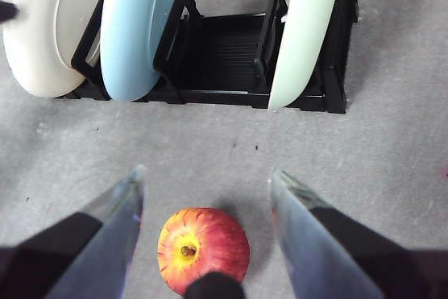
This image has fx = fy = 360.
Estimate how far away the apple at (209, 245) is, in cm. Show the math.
Physical size ≈ 7.2 cm
Opposite edges: (157, 257), (246, 237)
Apparent size = √((246 - 157)² + (257 - 237)²) = 91 px
Distance from the camera = focal length × physical size / apparent size = 360 × 7.2 / 91 = 28.5 cm
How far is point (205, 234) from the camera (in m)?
0.273
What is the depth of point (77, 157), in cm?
45.4
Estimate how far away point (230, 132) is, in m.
0.382
